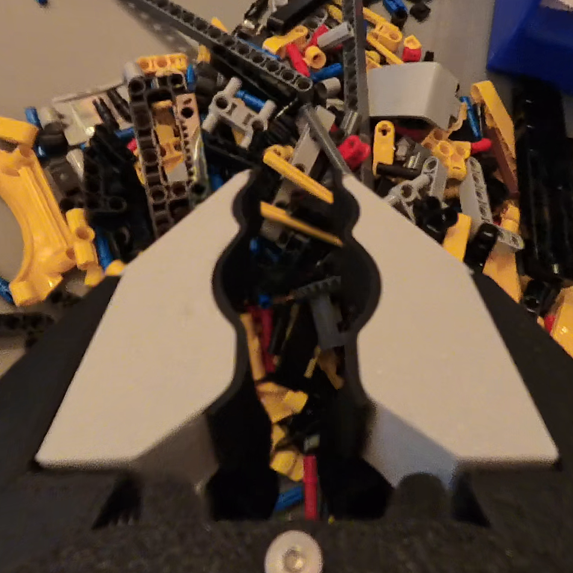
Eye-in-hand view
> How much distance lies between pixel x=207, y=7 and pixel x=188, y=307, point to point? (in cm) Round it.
Straight line: 20 centimetres.
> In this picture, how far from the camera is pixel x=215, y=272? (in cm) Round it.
Approximately 10 centimetres.
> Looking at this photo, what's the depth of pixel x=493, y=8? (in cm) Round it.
The camera is 24 centimetres from pixel x=493, y=8.
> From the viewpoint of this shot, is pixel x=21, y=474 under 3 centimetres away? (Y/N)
N
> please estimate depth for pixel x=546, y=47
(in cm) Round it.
Pixel x=546, y=47 sits about 19 centimetres away.
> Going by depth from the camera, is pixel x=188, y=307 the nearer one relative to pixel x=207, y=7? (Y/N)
Y
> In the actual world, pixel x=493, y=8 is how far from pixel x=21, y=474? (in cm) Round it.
Somewhere around 29 centimetres.
